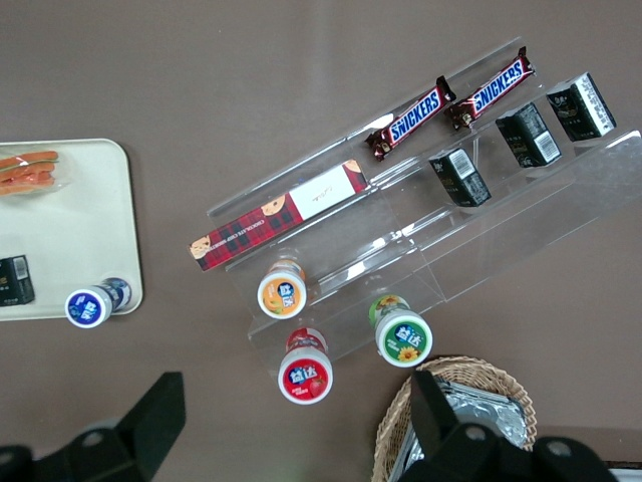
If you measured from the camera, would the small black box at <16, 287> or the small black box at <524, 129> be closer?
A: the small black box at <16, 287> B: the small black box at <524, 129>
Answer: B
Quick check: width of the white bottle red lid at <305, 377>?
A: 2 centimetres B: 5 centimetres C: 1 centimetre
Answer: B
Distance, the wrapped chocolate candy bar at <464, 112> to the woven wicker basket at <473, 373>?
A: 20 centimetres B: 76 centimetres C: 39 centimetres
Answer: C
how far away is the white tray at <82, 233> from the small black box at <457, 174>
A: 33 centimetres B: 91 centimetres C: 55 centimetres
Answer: C
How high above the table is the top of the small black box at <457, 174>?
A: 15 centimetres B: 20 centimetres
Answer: A
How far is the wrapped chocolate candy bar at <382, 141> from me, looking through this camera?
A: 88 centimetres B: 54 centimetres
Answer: B
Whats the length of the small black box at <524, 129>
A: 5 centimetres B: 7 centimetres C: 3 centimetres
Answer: B
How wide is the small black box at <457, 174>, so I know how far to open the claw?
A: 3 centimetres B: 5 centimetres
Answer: B
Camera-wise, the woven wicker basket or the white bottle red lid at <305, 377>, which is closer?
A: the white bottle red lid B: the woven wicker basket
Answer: A
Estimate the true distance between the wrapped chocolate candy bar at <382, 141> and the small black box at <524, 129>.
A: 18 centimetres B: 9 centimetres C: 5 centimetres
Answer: A
